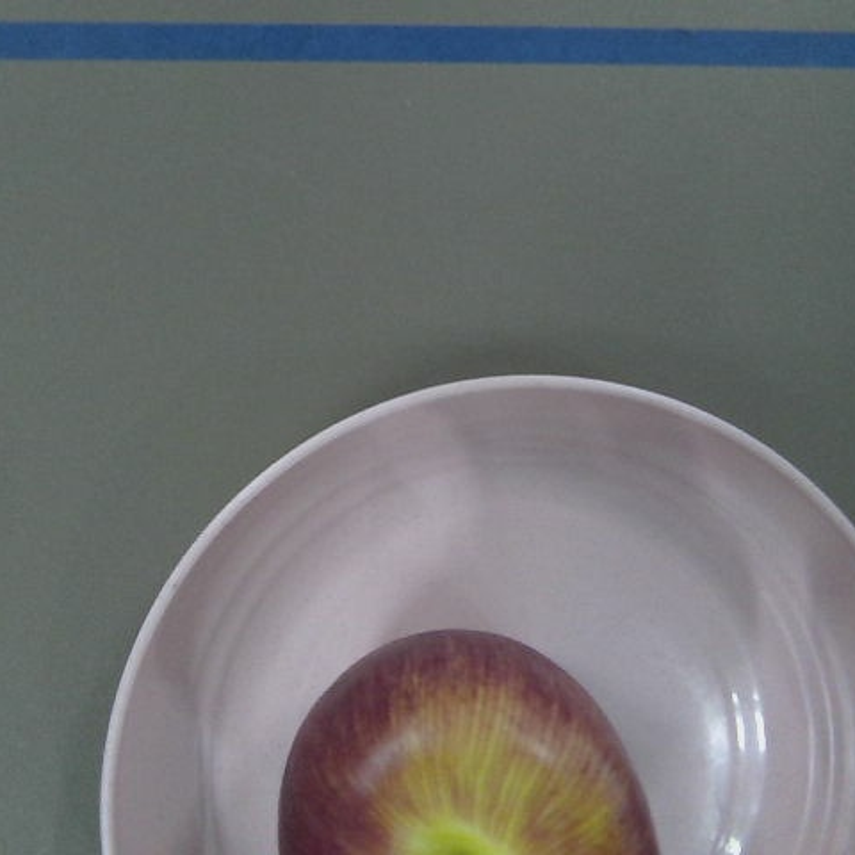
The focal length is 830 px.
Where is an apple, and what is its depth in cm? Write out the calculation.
Pixel: (455, 743)
Opposite edges: (294, 741), (618, 741)
Size in pixels = 618 − 294 = 324 px
Actual size ≈ 6.5 cm
Depth = focal length × actual size ÷ size in pixels = 830 × 6.5 ÷ 324 = 16.7 cm
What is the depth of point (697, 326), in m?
0.225
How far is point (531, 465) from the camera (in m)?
0.213
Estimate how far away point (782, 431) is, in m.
0.226
